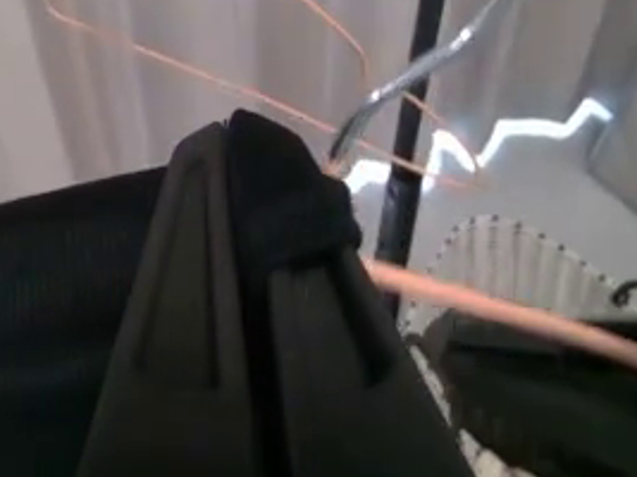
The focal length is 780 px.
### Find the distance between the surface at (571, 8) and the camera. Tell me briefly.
About 1.6 meters from the camera.

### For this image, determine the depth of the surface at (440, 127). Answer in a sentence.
The surface at (440, 127) sits about 1.7 meters away.

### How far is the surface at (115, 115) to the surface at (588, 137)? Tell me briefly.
Estimated: 1.2 meters.

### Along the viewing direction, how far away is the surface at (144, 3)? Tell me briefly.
Depth: 1.2 meters.

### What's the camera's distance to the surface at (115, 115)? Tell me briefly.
Estimated at 1.3 meters.

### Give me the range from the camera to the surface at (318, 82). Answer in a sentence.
The camera is 1.4 meters from the surface at (318, 82).

